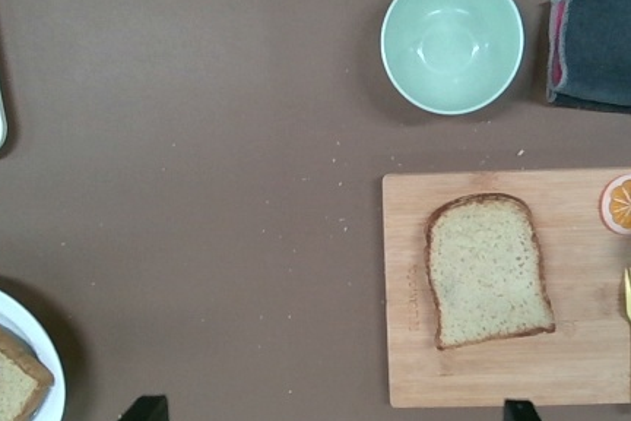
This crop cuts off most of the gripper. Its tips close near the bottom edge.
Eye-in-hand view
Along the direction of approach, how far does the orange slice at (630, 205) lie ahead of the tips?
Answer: approx. 0.365 metres
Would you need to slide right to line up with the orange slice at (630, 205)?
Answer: yes
